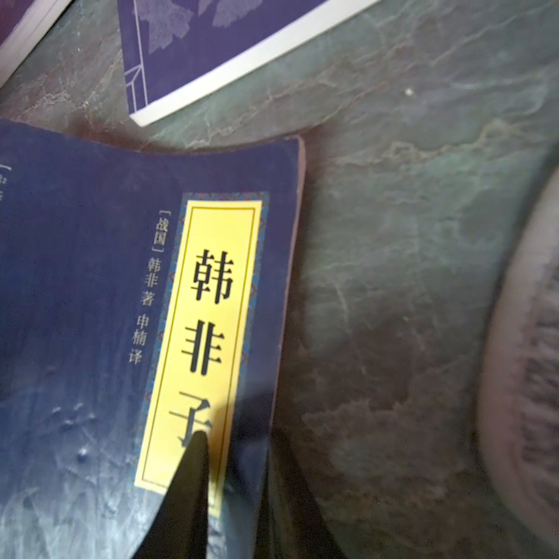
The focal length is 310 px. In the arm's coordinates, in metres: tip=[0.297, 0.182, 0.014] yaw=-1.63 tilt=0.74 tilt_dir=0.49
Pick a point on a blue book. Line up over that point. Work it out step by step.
Blue book: pixel (97, 286)
Spot straight below the gripper: (241, 455)
Error right in the image ≈ -0.054 m
Error up in the image ≈ 0.049 m
Image right, in the arm's axes = (cos(yaw), sin(yaw)) = (cos(-1.63), sin(-1.63)) = (-0.059, -0.998)
Image up, in the arm's axes = (-sin(yaw), cos(yaw)) = (0.998, -0.059)
Move = error right * image right + error up * image up = -0.054 * (-0.059, -0.998) + 0.049 * (0.998, -0.059) = (0.052, 0.051) m
Target = tip + move = (0.297, 0.182) + (0.052, 0.051) = (0.349, 0.233) m
Distance to move = sqrt(0.052^2 + 0.051^2) = 0.073 m
Lined up before moving (within 0.02 m)? 0.073 >= 0.02, so no
